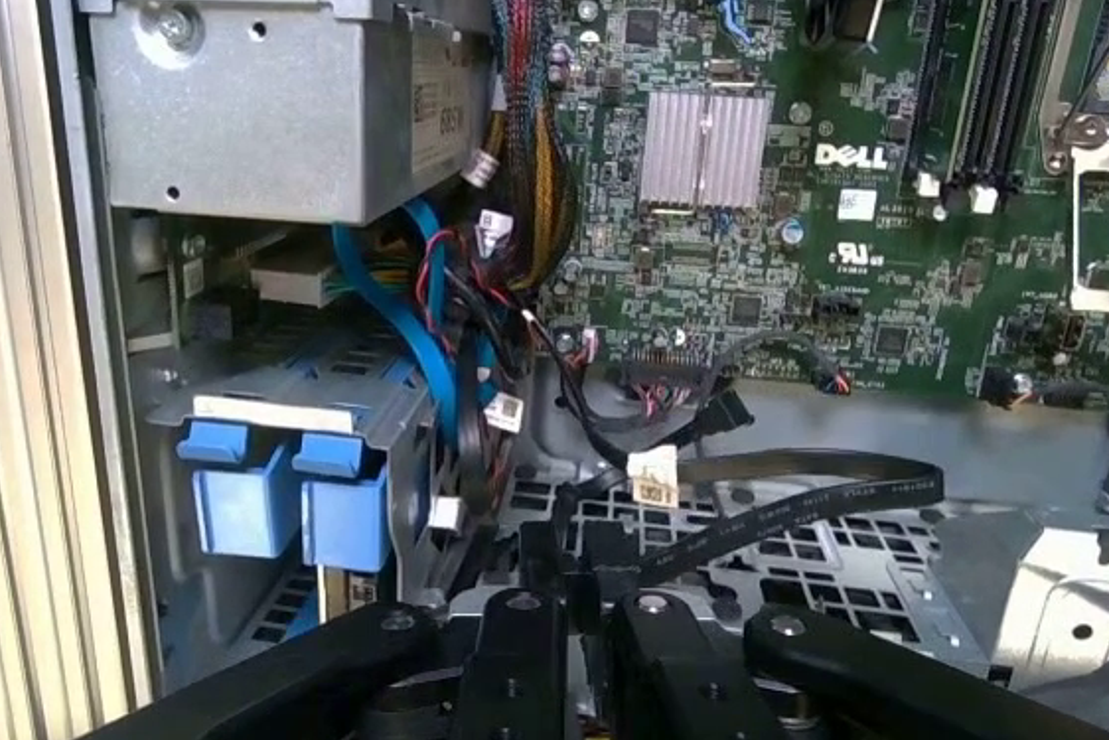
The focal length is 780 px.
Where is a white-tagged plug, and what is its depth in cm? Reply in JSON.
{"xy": [650, 474], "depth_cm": 22.3}
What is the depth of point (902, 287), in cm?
30.0
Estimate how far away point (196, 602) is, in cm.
25.1
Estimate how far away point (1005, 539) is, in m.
0.252
